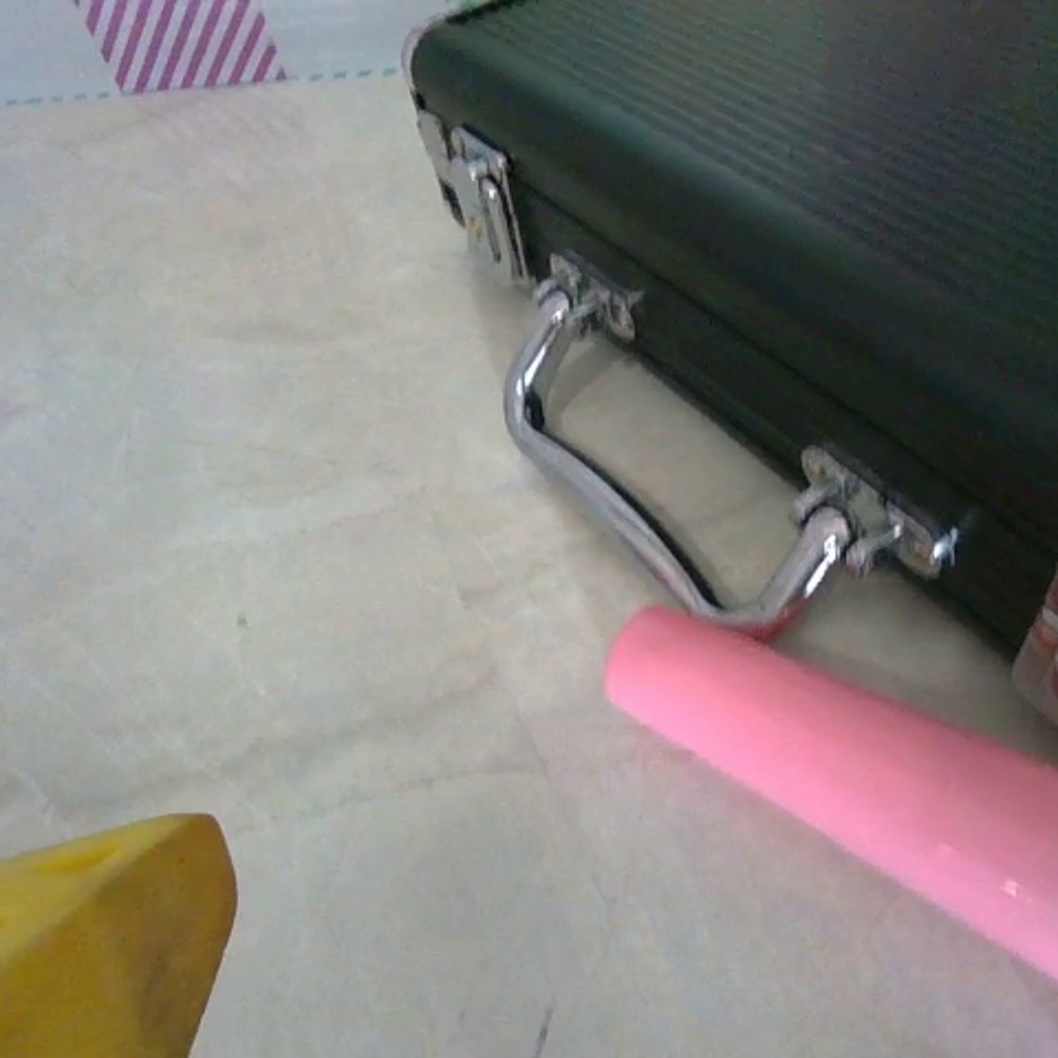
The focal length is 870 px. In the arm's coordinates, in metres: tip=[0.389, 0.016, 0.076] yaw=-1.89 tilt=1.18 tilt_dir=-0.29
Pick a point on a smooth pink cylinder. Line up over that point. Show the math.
Smooth pink cylinder: pixel (834, 761)
Going straight down, the gripper lands at: (690, 1005)
Error right in the image: about 0.025 m
Error up in the image: about 0.029 m
Image right, in the arm's axes = (cos(yaw), sin(yaw)) = (cos(-1.89), sin(-1.89)) = (-0.314, -0.949)
Image up, in the arm's axes = (-sin(yaw), cos(yaw)) = (0.949, -0.314)
Move = error right * image right + error up * image up = 0.025 * (-0.314, -0.949) + 0.029 * (0.949, -0.314) = (0.020, -0.033) m
New position = tip + move = (0.389, 0.016) + (0.020, -0.033) = (0.409, -0.017) m
Distance to move = sqrt(0.020^2 + (-0.033)^2) = 0.039 m
Lined up to begin with (within 0.02 m)? 0.039 >= 0.02, so no
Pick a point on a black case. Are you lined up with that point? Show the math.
Black case: pixel (944, 221)
Going straight down, the gripper lands at: (690, 1005)
Error right in the image: about 0.055 m
Error up in the image: about 0.115 m
Image right, in the arm's axes = (cos(yaw), sin(yaw)) = (cos(-1.89), sin(-1.89)) = (-0.314, -0.949)
Image up, in the arm's axes = (-sin(yaw), cos(yaw)) = (0.949, -0.314)
Move = error right * image right + error up * image up = 0.055 * (-0.314, -0.949) + 0.115 * (0.949, -0.314) = (0.092, -0.088) m
New position = tip + move = (0.389, 0.016) + (0.092, -0.088) = (0.481, -0.072) m
Distance to move = sqrt(0.092^2 + (-0.088)^2) = 0.127 m
Lined up (within 0.02 m)? 0.127 >= 0.02, so no
